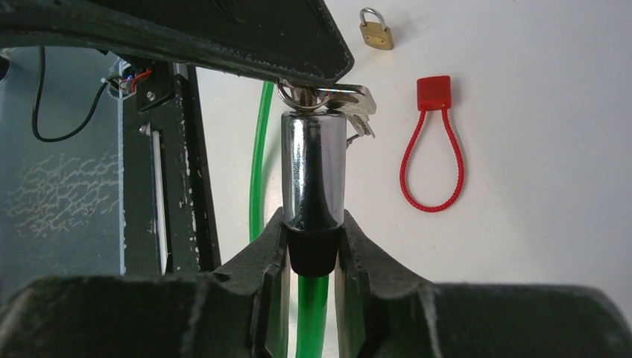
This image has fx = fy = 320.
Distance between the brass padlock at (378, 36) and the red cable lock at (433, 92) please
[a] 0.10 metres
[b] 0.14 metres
a
